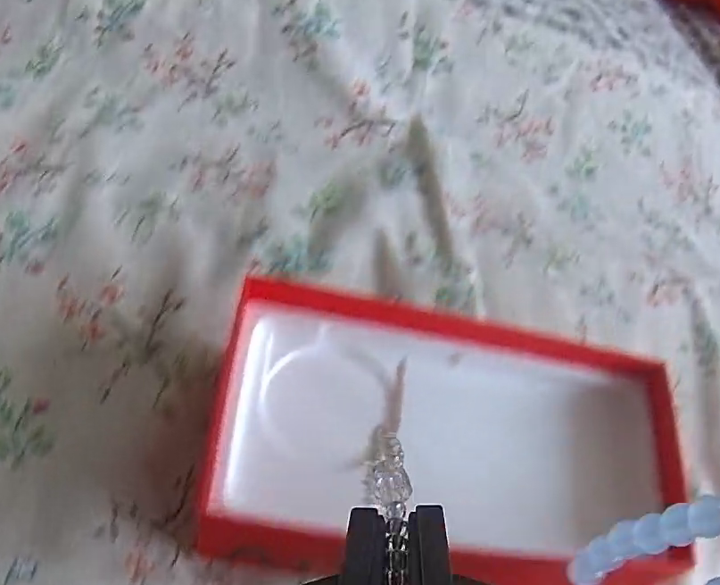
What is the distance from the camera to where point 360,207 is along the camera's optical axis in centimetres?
35.3

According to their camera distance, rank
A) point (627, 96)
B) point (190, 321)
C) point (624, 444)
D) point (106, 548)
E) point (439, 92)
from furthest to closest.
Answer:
point (627, 96), point (439, 92), point (190, 321), point (624, 444), point (106, 548)

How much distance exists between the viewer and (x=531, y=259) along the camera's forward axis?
1.166 ft

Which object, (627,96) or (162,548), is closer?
(162,548)

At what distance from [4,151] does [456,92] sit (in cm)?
29.2

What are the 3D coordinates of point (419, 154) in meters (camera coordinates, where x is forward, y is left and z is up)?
(0.406, -0.037, 0.087)

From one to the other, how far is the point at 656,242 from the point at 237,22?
1.052ft

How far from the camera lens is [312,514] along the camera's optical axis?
21.3 centimetres

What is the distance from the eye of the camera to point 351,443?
0.234 m

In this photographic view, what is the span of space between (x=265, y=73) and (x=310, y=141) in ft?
0.197

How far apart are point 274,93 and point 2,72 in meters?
0.182

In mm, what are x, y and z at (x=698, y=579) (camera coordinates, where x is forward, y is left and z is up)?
(260, -159, -133)

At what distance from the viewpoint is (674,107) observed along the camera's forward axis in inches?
19.10

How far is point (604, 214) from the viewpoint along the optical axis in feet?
1.405

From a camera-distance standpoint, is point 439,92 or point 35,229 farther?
point 439,92

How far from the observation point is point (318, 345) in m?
0.250

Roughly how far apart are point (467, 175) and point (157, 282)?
0.677 ft

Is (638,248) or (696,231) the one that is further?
(696,231)

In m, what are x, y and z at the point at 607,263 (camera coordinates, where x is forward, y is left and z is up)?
(0.373, -0.147, 0.019)

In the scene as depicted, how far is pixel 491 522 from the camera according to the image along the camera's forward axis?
22.1cm

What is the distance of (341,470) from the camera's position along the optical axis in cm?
22.7

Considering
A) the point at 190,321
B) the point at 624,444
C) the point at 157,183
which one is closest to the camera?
the point at 624,444

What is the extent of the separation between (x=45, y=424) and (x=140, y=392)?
0.137 ft
